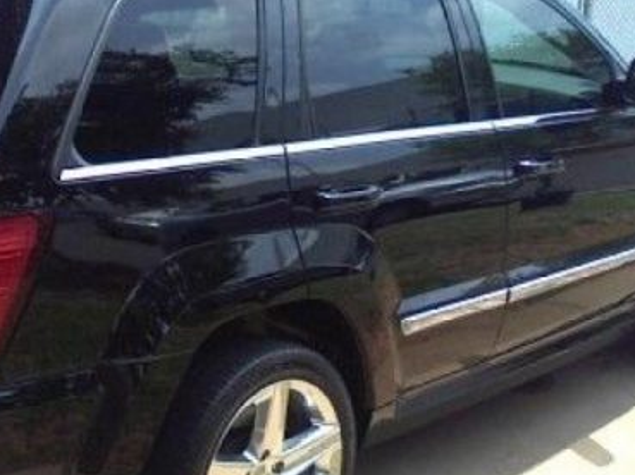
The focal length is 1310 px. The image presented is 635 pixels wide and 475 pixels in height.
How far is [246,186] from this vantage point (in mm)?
3356

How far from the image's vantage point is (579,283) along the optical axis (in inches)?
187

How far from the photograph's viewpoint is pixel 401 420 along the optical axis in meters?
4.06

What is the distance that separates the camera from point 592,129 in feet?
15.7

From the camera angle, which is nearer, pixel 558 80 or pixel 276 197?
pixel 276 197

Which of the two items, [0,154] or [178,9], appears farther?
[178,9]

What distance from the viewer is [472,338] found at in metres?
4.26

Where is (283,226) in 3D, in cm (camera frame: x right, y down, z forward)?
(-9, -3, 344)

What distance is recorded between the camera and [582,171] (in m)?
4.70

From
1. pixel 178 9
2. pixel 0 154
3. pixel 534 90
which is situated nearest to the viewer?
pixel 0 154

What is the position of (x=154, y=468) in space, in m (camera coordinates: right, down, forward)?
(-0.41, 0.58, 3.24)

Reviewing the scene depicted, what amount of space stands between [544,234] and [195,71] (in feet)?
5.39

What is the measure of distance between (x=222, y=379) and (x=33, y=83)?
2.95 feet

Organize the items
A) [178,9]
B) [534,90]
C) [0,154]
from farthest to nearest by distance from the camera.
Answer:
[534,90] > [178,9] > [0,154]

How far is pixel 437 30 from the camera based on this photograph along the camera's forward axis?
13.7 feet

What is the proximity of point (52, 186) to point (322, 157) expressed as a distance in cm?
93

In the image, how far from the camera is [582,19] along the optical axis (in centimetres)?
507

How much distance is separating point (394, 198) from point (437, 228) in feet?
0.80

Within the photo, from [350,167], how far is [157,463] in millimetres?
1001

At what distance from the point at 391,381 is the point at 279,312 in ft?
1.78

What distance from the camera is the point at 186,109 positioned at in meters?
3.30

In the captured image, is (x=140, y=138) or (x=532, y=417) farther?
(x=532, y=417)

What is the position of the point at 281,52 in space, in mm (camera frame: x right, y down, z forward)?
(-99, -496, 3575)
